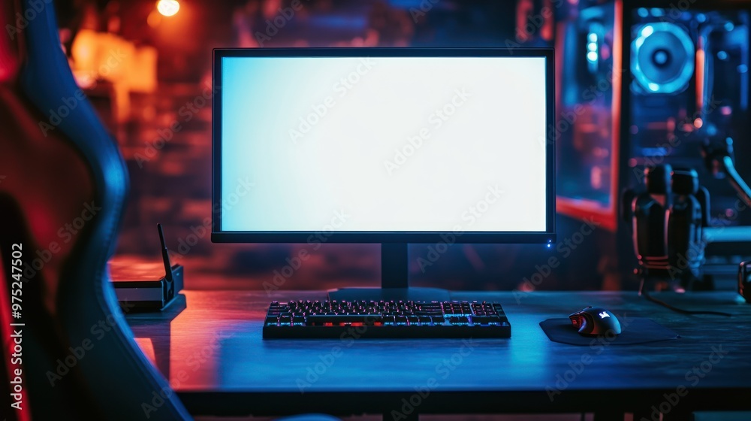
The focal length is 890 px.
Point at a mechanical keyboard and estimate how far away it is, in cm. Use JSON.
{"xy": [384, 319], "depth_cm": 125.3}
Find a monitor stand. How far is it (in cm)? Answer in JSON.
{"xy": [391, 280], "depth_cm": 150.4}
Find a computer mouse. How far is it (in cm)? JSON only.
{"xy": [595, 322], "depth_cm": 125.5}
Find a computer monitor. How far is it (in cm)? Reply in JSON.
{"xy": [385, 150], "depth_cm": 144.3}
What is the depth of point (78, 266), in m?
0.847
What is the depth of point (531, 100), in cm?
144.2
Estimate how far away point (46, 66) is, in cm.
85.2
